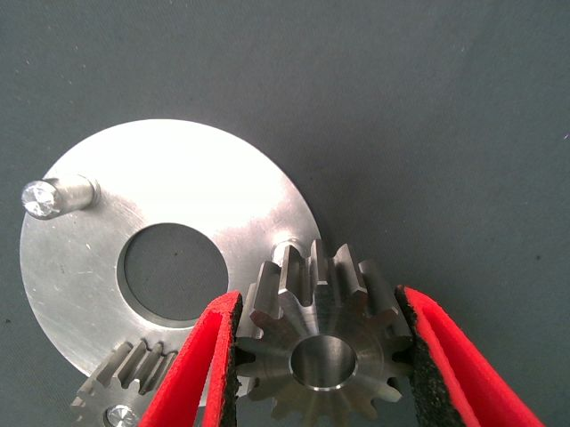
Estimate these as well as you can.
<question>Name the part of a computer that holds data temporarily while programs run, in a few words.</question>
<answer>Random-access memory (RAM)</answer>
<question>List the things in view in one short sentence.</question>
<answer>There is a metal plate with pins, two metal gears and a pair of red and black gripper fingers on a dark surface.</answer>
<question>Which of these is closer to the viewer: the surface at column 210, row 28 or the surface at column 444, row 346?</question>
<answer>the surface at column 444, row 346</answer>
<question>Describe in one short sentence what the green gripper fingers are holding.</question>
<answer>The gripper fingers are red and black, not green, and they are holding a metal gear.</answer>
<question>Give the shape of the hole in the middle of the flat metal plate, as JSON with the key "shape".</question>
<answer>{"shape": "circle"}</answer>
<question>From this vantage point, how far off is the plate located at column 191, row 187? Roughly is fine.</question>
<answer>~0.14 metres</answer>
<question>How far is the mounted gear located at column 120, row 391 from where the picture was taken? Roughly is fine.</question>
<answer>~0.13 metres</answer>
